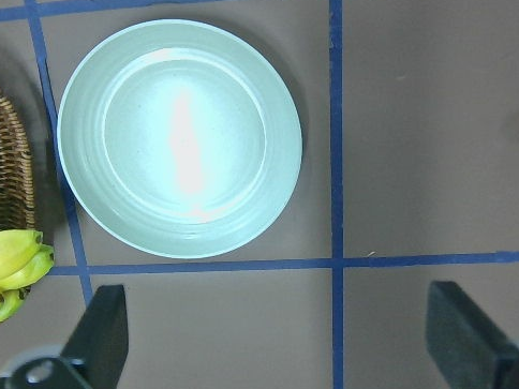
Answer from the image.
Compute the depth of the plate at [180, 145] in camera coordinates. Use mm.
Looks like 416 mm.
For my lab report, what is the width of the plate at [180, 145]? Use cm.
Probably around 19.3 cm.
